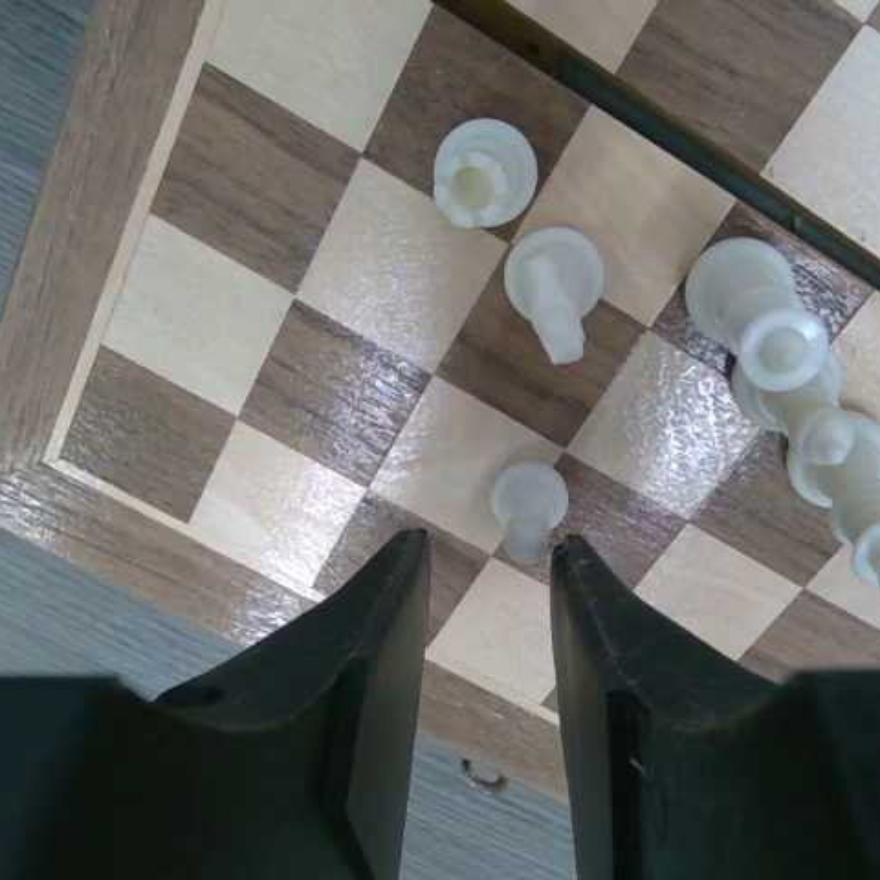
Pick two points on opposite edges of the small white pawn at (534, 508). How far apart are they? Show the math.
Actual size ≈ 1.4 cm
Opposite edges: (502, 521), (567, 497)
Size in the image = √((567 - 502)² + (521 - 497)²) = 69 px
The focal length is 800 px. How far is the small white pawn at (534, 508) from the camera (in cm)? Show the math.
Depth = focal length · actual size / size in the image = 800 · 1.4 / 69 = 16.2 cm
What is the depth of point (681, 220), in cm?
14.1
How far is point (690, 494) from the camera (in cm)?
16.4
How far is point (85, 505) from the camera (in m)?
0.17
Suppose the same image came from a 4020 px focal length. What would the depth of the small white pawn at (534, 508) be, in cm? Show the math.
Depth = focal length · actual size / size in the image = 4020 · 1.4 / 69 = 81.6 cm
